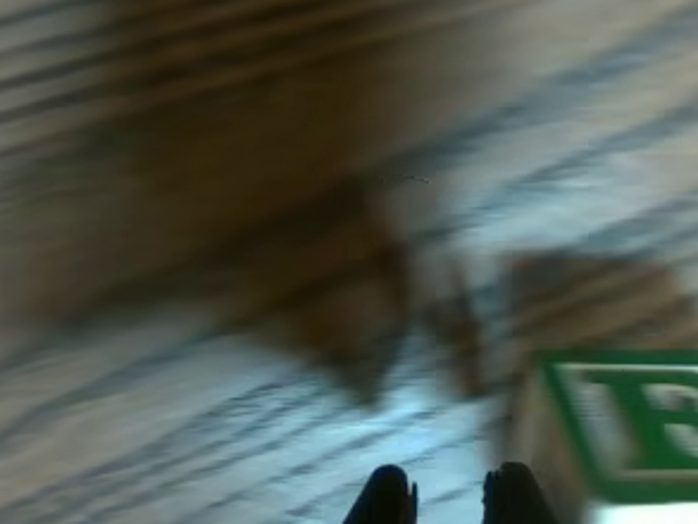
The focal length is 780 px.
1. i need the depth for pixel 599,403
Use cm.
9.6 cm
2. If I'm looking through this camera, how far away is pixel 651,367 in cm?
10.2 cm
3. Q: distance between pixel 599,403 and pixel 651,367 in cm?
1.2 cm
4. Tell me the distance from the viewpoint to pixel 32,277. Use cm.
9.7 cm
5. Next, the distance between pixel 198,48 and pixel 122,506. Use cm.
6.5 cm
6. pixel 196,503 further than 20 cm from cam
No
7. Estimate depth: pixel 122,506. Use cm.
11.4 cm
